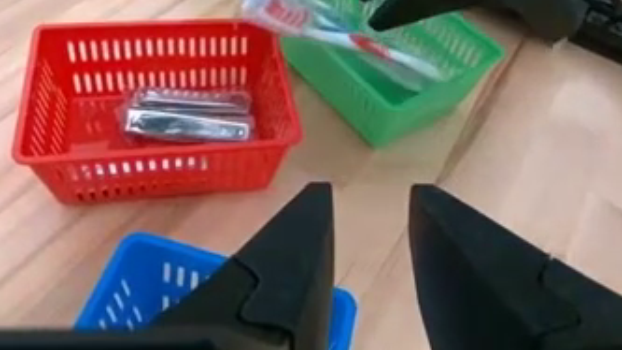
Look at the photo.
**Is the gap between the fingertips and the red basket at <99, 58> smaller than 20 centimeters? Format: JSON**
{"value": false}

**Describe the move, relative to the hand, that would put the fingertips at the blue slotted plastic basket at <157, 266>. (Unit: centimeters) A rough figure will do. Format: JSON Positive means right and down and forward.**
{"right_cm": -9, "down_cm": 11, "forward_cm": 15}

